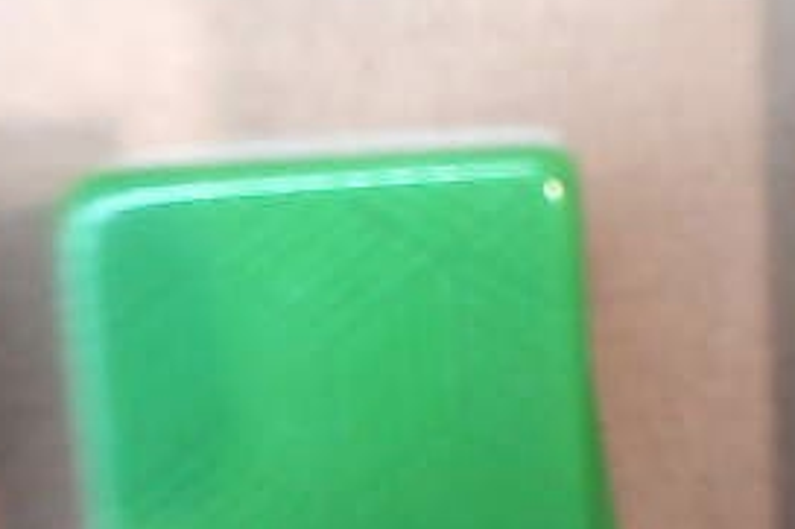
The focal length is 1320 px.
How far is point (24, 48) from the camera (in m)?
0.117
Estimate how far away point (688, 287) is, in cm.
12.4
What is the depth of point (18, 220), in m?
0.120
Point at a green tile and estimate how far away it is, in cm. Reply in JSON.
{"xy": [349, 469], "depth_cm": 7.9}
